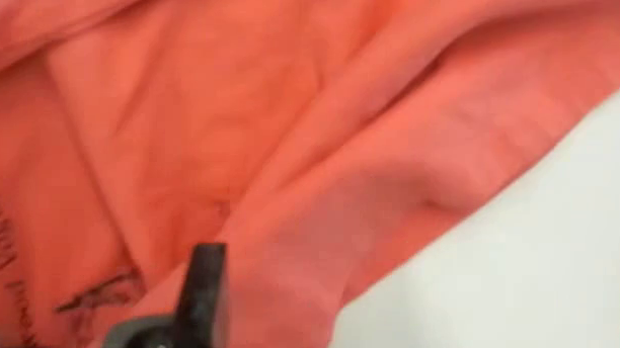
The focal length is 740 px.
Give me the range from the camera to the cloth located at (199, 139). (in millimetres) 276 millimetres.
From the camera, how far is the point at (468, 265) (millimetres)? 301 millimetres.
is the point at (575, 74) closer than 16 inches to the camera Yes.
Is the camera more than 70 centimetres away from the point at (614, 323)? No.
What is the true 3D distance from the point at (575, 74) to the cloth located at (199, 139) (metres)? 0.147 metres.
